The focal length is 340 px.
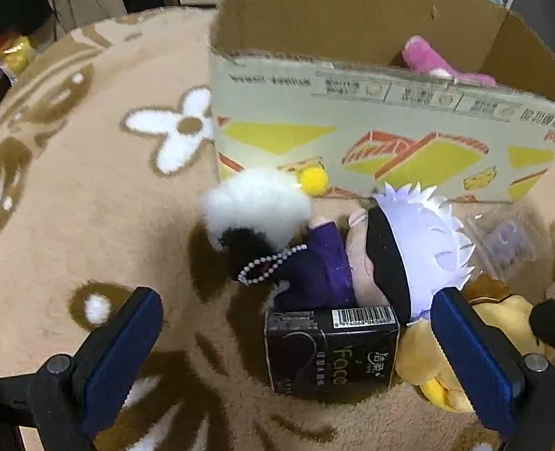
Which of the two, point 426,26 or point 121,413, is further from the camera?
point 426,26

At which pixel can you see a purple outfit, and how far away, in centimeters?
[332,265], 18.3 centimeters

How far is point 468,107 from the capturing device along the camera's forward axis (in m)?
0.150

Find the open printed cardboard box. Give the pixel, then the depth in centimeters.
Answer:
(386, 132), 17.1 centimeters

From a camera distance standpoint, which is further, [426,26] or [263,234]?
[426,26]

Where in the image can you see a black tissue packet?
[333,355]

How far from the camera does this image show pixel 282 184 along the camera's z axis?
0.179m

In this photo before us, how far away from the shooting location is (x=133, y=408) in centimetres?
16.3

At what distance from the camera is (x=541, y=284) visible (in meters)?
0.211

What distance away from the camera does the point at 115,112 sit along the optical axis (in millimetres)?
262

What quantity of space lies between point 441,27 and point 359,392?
0.959 ft

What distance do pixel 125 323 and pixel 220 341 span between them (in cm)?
10.7

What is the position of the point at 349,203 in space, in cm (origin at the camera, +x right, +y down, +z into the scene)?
(4.9, -1.5, 23.1)

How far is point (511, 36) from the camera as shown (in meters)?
0.217

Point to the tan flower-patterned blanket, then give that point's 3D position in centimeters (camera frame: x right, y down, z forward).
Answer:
(24,221), at (-19.6, 0.2, 21.3)

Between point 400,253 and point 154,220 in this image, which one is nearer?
point 400,253

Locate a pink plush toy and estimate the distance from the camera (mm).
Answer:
(431, 59), 236 mm

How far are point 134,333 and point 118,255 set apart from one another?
12.9 cm

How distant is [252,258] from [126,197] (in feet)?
0.351

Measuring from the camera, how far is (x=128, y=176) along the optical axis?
23.1 cm

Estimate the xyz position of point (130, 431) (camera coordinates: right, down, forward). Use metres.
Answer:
(-0.084, 0.118, 0.157)

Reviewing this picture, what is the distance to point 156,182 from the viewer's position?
23.0 cm
